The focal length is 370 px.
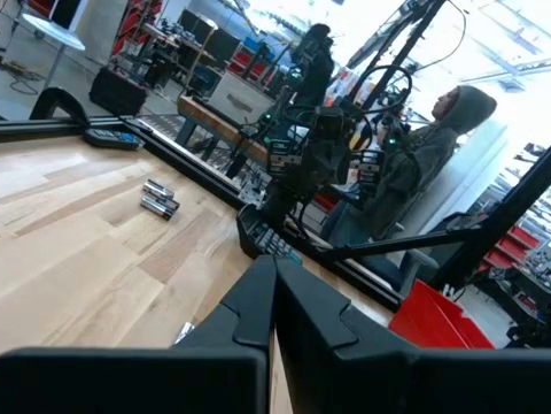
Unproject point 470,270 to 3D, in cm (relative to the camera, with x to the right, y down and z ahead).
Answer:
(37.9, 12.5, 75.9)

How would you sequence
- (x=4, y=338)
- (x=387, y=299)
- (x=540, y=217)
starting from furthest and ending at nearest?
1. (x=540, y=217)
2. (x=387, y=299)
3. (x=4, y=338)

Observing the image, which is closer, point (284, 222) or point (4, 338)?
point (4, 338)

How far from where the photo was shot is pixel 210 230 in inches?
23.61

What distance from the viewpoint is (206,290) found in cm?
44.6

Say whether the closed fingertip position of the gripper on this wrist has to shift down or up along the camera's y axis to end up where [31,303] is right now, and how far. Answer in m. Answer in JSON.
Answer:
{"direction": "down", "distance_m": 0.057}

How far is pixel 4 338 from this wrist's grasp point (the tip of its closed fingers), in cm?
24.2

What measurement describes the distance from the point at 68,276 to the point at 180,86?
14.615 feet

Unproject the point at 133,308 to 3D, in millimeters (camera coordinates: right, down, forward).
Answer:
(-136, 97, 345)

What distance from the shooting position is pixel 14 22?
3.333 m

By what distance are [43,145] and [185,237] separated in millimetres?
242

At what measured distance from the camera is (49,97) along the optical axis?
593mm

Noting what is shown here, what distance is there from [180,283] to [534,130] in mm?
5079

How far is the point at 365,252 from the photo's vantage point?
77.0cm

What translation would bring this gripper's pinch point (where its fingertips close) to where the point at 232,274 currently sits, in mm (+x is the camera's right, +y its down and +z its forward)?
(-62, 74, 410)

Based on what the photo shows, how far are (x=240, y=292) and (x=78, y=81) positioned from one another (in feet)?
13.591

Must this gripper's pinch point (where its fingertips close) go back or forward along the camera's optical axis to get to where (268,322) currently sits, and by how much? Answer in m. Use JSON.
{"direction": "back", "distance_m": 0.043}

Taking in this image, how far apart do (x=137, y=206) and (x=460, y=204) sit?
16.278ft

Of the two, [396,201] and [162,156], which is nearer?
[162,156]

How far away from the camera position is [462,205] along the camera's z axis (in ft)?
15.784

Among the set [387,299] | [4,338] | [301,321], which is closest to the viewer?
[301,321]

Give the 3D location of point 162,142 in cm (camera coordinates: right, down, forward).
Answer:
(-24.9, -14.2, 79.8)

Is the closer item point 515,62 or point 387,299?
point 387,299

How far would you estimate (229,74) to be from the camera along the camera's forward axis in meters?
1.805

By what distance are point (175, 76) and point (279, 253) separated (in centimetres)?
425.3

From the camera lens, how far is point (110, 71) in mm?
3352

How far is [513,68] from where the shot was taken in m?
3.981
